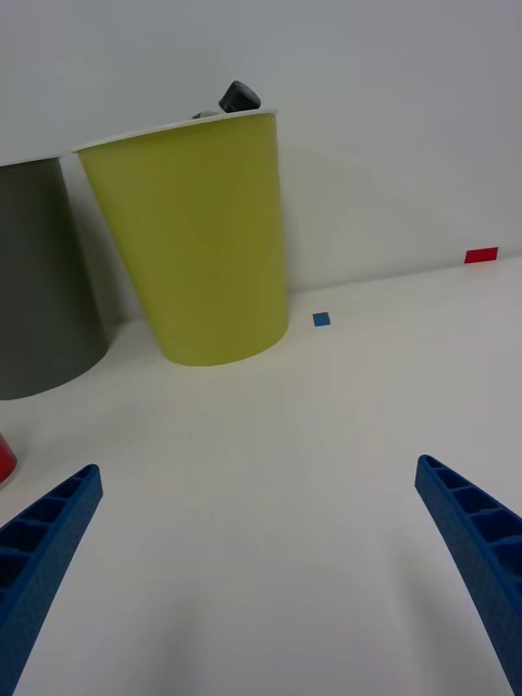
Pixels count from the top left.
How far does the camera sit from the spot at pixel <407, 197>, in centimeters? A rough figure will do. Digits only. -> 55
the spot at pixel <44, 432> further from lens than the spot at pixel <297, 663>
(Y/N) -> Y
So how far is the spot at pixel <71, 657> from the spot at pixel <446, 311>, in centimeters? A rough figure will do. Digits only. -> 45
